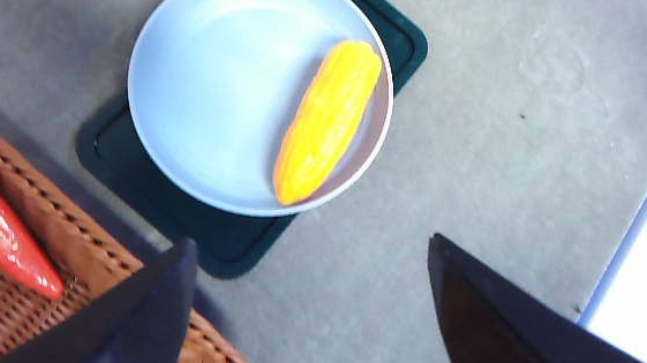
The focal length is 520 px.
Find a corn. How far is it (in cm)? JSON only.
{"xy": [329, 118], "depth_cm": 39.4}
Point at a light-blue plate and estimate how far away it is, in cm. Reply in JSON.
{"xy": [213, 78], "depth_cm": 42.8}
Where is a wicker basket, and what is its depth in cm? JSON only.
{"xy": [5, 332], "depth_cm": 34.9}
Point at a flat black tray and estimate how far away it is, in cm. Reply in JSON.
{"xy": [399, 38], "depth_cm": 46.5}
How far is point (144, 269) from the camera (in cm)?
10.4
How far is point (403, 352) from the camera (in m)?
0.397
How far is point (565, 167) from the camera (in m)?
0.461
